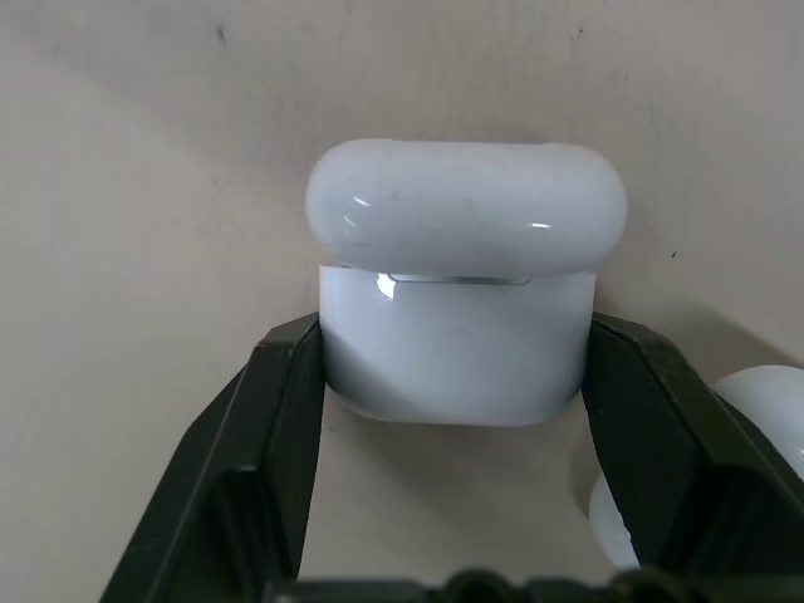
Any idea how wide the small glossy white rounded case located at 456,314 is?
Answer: 4.8cm
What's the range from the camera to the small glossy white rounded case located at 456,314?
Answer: 8.1cm
